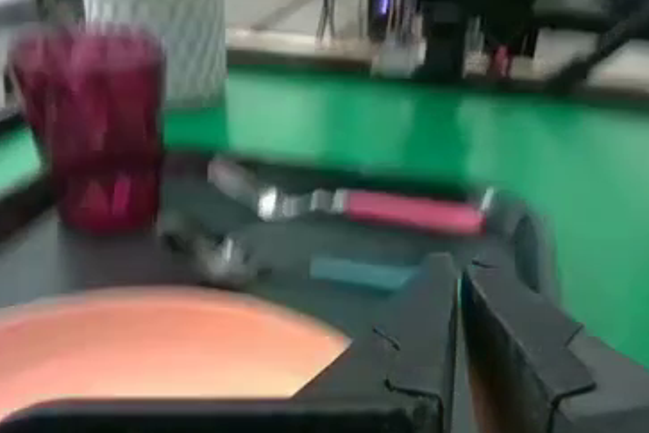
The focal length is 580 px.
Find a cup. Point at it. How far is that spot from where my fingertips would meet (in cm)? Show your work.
Where the fingertips would meet: pixel (459, 278), depth: about 11.0 cm
Cup: pixel (84, 74), depth: about 35.3 cm
Ahead = object depth - fingertip depth = 35.3 - 11.0 = 24.3 cm
Right of the fingertips: about -20.7 cm
Down from the fingertips: about -8.2 cm
Straight-line distance = sqrt(ahead^2 + right^2 + down^2) = sqrt(24.3^2 + (-20.7)^2 + (-8.2)^2) = 33.0 cm
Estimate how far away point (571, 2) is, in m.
1.100
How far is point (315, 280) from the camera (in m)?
0.363
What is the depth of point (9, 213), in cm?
38.6
